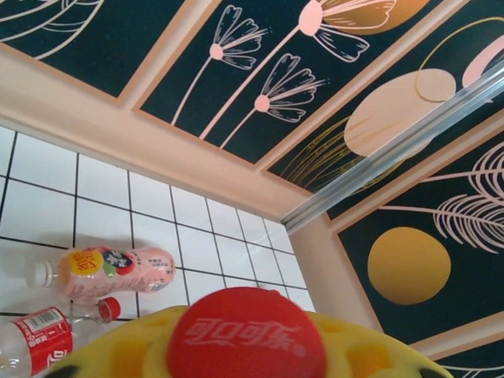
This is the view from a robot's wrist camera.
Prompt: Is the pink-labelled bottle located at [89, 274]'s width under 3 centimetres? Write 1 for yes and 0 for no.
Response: 0

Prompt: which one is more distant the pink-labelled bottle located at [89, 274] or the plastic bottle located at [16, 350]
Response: The pink-labelled bottle is deeper.

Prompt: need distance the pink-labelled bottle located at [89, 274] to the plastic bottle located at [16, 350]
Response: That's roughly 11.2 centimetres.

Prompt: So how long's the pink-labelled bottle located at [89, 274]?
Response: It's about 20.1 centimetres long.

